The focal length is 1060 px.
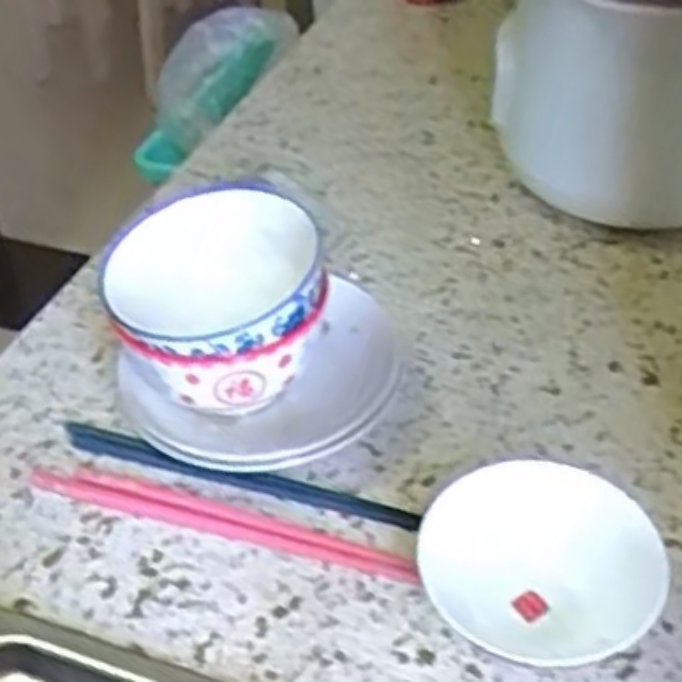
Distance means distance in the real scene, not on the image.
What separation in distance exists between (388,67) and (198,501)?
522mm

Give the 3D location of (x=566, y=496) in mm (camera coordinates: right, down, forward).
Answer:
(111, 76, 524)

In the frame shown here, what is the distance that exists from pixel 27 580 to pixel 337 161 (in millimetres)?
437

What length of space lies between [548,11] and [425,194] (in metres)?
0.189

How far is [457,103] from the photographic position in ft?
3.003

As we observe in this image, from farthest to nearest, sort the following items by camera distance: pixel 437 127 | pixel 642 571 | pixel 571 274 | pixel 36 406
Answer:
pixel 437 127 → pixel 571 274 → pixel 36 406 → pixel 642 571

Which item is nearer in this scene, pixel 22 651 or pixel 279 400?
pixel 22 651

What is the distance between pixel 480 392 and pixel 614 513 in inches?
6.13

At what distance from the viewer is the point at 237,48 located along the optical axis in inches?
43.85

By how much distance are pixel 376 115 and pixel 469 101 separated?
0.082 meters

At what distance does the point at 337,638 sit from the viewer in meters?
0.529

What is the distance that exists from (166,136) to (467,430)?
521mm

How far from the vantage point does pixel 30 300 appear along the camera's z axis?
2.125 meters

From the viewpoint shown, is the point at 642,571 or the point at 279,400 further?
the point at 279,400

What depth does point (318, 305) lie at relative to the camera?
0.587 meters

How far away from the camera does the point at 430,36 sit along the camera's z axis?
3.377 feet

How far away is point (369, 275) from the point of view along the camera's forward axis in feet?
2.460

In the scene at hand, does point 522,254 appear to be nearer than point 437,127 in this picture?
Yes

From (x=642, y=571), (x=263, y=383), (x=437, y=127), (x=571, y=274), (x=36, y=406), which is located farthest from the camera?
(x=437, y=127)

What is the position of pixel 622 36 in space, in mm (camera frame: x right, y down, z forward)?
(178, -192, 661)

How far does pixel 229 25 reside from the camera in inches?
43.76

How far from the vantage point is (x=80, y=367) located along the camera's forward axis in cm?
68.5

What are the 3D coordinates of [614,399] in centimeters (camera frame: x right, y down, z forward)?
(16.6, 3.5, 64.3)
